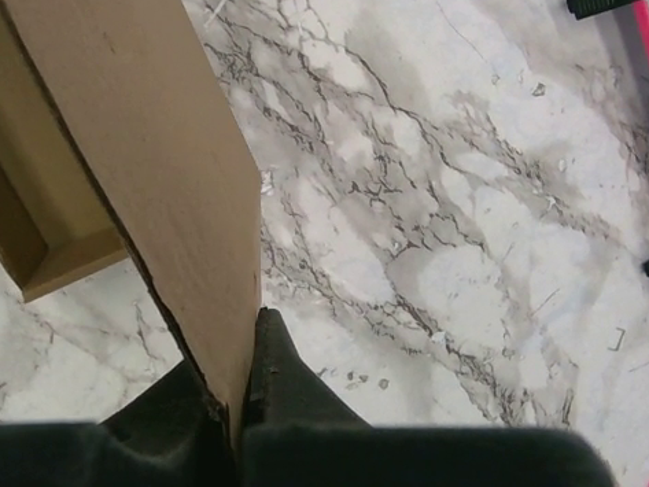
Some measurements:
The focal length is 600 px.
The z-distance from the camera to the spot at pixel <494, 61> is 292 mm.
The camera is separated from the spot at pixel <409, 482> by 31 mm.
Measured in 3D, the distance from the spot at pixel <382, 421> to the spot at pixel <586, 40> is 218 mm.
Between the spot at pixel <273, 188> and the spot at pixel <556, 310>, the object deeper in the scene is the spot at pixel <556, 310>.
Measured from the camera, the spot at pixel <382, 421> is 314 mm away.
